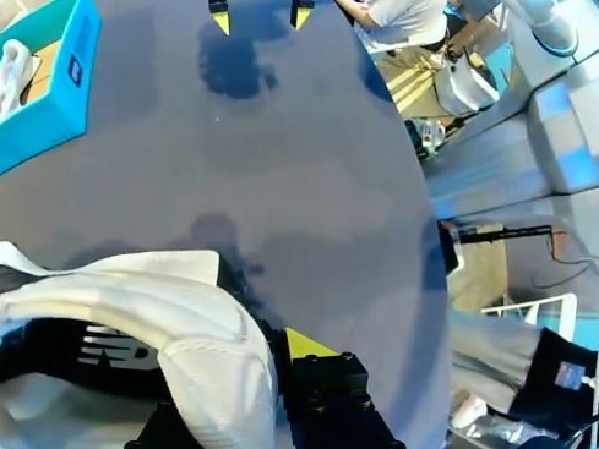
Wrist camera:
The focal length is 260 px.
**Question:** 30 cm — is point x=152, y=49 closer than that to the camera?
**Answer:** No

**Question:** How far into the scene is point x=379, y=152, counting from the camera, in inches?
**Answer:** 19.2

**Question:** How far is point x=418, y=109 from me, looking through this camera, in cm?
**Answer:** 165.4

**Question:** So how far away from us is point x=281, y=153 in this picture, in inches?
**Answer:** 16.7

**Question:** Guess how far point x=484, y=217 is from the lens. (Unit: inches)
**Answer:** 28.1

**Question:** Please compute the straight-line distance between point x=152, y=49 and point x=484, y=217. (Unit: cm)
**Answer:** 103.4

